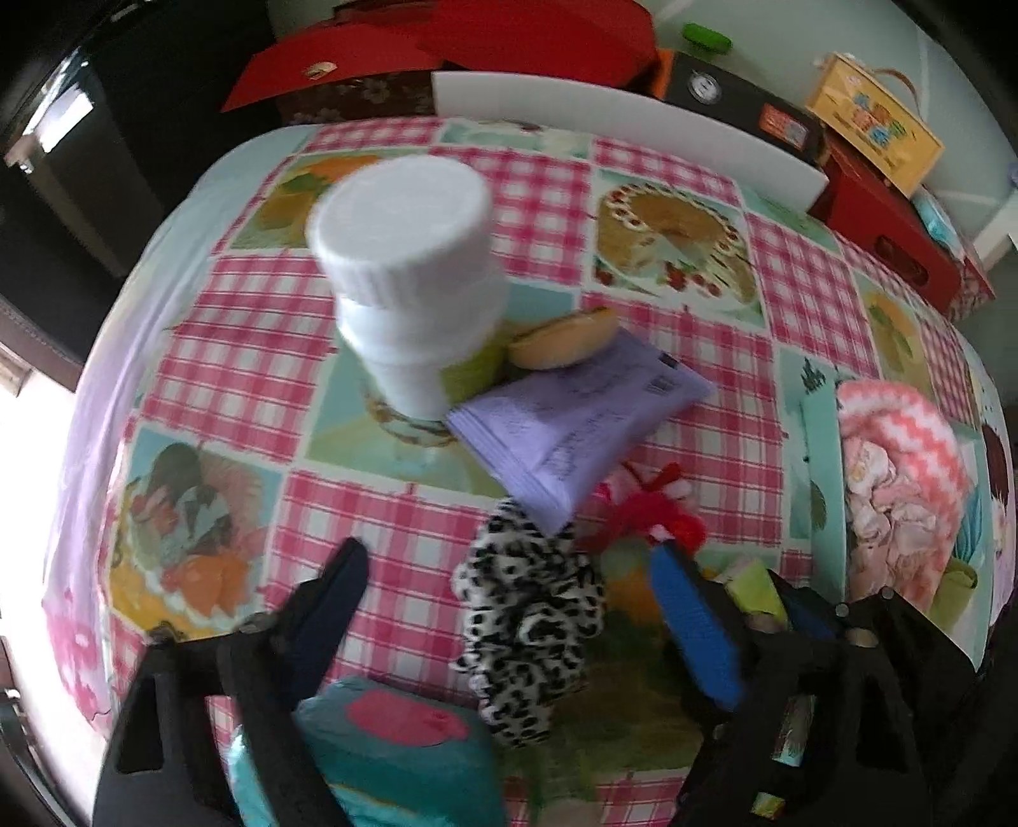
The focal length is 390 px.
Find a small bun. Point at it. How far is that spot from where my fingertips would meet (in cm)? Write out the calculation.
Where the fingertips would meet: pixel (506, 539), depth ≈ 13.1 cm
Small bun: pixel (567, 340), depth ≈ 15.0 cm
Forward = object depth − fingertip depth = 15.0 − 13.1 = 1.9 cm
Right of the fingertips ≈ 2.4 cm
Down from the fingertips ≈ -7.3 cm
Distance = √(forward² + right² + down²) = √(1.9² + 2.4² + (-7.3)²) = 7.9 cm
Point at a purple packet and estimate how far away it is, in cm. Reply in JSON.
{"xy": [549, 434], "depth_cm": 13.7}
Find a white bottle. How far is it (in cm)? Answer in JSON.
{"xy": [401, 236], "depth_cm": 8.3}
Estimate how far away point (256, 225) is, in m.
0.209
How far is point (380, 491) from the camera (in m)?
0.166
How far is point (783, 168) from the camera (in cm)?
24.5
